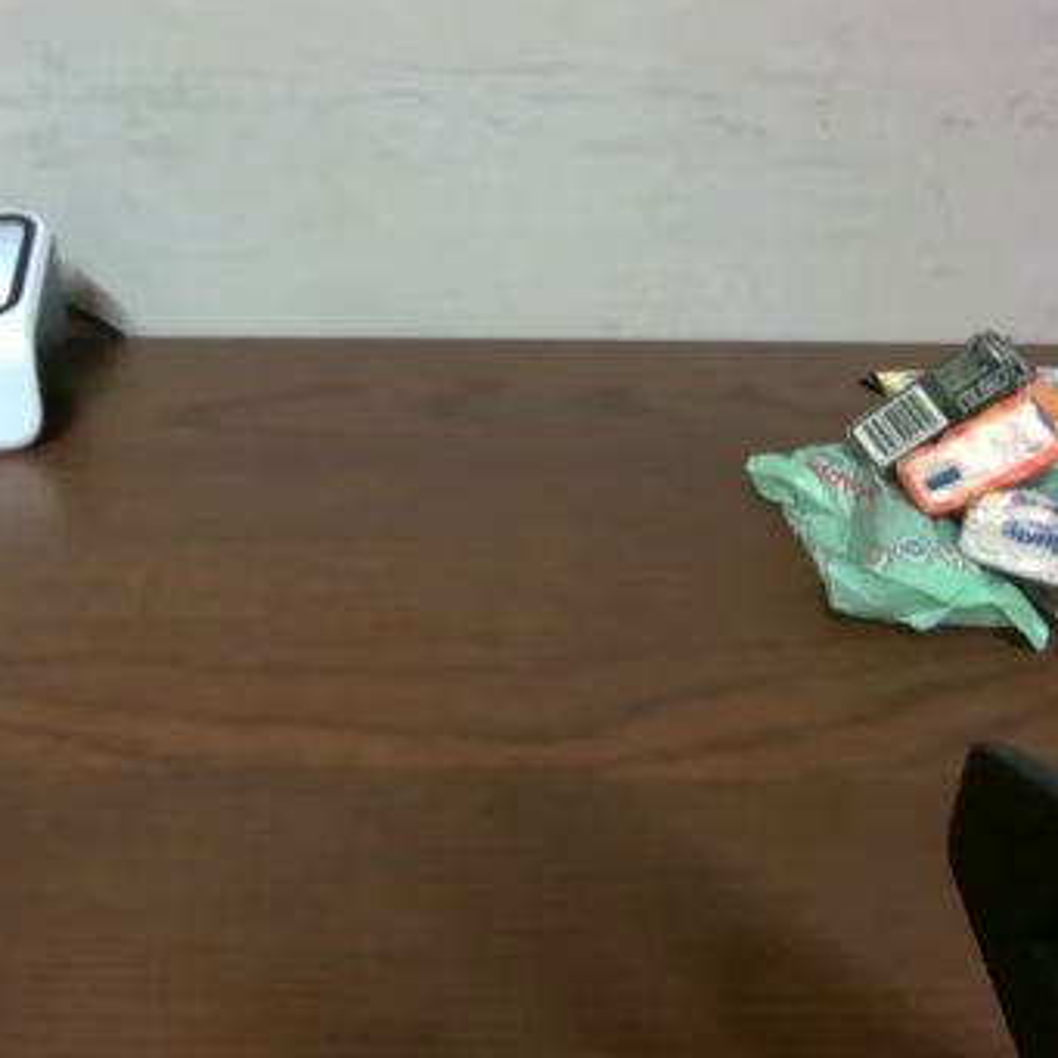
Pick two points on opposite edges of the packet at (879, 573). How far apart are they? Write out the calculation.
True size ≈ 4.7 cm
Endpoints: (849, 612), (926, 515)
Size in the image = √((926 - 849)² + (612 - 515)²) = 124 px
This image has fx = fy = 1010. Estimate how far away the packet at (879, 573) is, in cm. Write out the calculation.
Depth = focal length × true size / size in the image = 1010 × 4.7 / 124 = 38.3 cm
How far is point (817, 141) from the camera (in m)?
0.549
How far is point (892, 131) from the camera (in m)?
0.545
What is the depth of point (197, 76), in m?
0.536
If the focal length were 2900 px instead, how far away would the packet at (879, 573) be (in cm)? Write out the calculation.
Depth = focal length × true size / size in the image = 2900 × 4.7 / 124 = 109.9 cm
